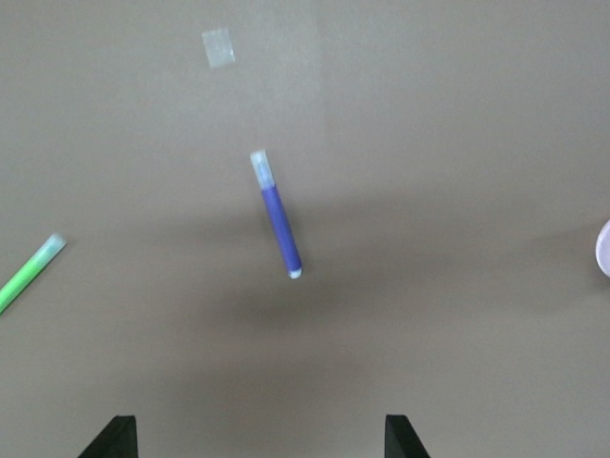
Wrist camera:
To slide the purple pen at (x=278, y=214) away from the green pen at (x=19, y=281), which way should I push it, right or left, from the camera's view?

right

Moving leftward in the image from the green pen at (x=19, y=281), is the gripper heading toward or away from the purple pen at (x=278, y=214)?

away from

